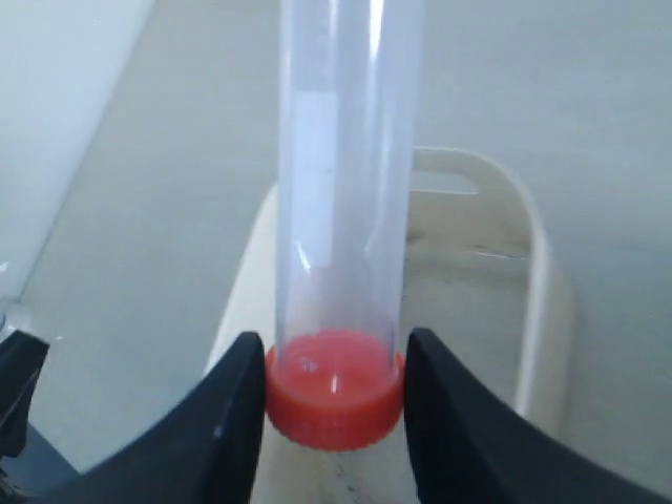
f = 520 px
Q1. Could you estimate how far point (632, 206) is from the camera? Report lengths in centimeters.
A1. 34.8 centimeters

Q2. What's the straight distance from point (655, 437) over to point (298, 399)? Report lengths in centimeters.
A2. 28.0 centimeters

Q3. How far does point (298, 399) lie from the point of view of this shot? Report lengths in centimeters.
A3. 10.5 centimeters

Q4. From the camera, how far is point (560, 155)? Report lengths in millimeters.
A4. 387 millimeters

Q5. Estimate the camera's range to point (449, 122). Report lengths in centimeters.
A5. 45.0 centimeters

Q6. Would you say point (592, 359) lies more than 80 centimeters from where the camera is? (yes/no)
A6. no

